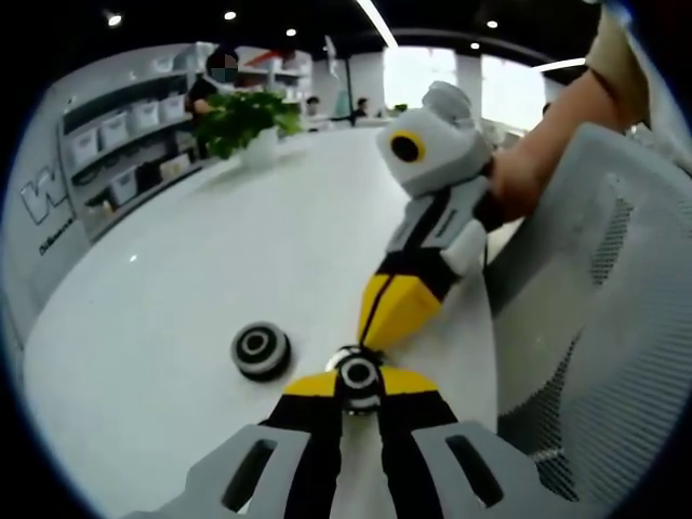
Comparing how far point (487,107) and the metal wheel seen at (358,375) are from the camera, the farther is point (487,107).
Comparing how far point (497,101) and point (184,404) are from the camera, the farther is point (497,101).
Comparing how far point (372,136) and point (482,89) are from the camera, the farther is point (482,89).
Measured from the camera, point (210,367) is 144 millimetres away.
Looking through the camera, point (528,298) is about 164 millimetres away.
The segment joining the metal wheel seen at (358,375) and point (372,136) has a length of 1141 millimetres.
